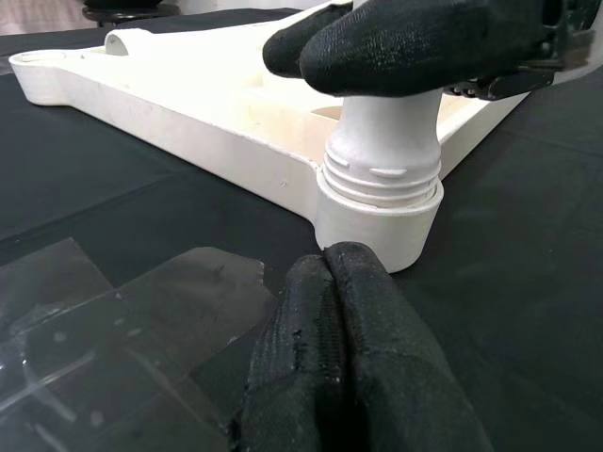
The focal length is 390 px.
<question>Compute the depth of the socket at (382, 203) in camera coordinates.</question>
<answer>5.5 inches</answer>
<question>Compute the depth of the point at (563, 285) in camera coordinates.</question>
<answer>6.3 inches</answer>
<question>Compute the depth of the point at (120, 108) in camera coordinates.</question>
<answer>10.1 inches</answer>
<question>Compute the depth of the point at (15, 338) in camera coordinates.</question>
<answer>5.0 inches</answer>
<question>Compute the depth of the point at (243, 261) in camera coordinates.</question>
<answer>6.6 inches</answer>
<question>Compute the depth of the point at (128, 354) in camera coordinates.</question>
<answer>4.9 inches</answer>
